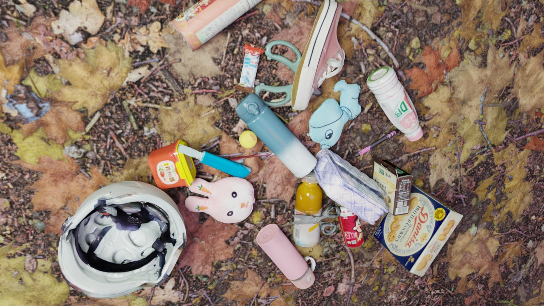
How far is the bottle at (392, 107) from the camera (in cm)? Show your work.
Edge pixels: (376, 70), (416, 140)
Real size ~ 19.4 cm
Size in pixels = sqrt((416 - 376)**2 + (140 - 70)**2) = 81 px
Focal length ~ 390 px
Distance = focal length * real size / size in pixels = 390 * 19.4 / 81 = 93.4 cm
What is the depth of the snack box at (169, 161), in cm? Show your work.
Edge pixels: (171, 143), (187, 186)
Real size ~ 9.7 cm
Size in pixels = sqrt((187 - 171)**2 + (186 - 143)**2) = 46 px
Distance = focal length * real size / size in pixels = 390 * 9.7 / 46 = 82.2 cm
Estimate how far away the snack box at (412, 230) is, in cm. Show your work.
Edge pixels: (437, 199), (397, 259)
Real size ~ 18.5 cm
Size in pixels = sqrt((437 - 397)**2 + (259 - 199)**2) = 72 px
Distance = focal length * real size / size in pixels = 390 * 18.5 / 72 = 100.2 cm
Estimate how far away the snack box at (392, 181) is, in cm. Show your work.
Edge pixels: (373, 155), (407, 213)
Real size ~ 16.8 cm
Size in pixels = sqrt((407 - 373)**2 + (213 - 155)**2) = 67 px
Distance = focal length * real size / size in pixels = 390 * 16.8 / 67 = 97.8 cm
